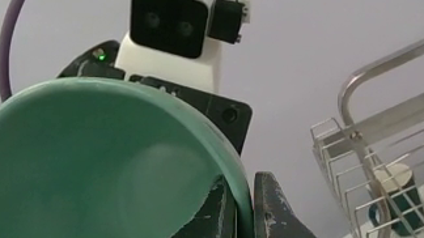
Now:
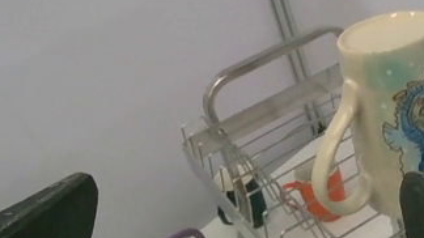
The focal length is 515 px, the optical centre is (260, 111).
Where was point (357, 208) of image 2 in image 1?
out of view
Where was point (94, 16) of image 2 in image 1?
[252, 13]
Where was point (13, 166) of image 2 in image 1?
hidden
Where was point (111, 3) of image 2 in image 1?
out of view
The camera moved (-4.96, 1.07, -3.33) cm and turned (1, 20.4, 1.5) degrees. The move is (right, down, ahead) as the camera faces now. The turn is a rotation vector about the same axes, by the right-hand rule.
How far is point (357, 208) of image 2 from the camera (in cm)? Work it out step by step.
In image 1: out of view, so can't triangulate
Depth by eye ≈ 39.8 cm
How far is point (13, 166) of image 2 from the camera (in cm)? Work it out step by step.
In image 1: hidden, so can't triangulate
Depth by eye ≈ 85.6 cm
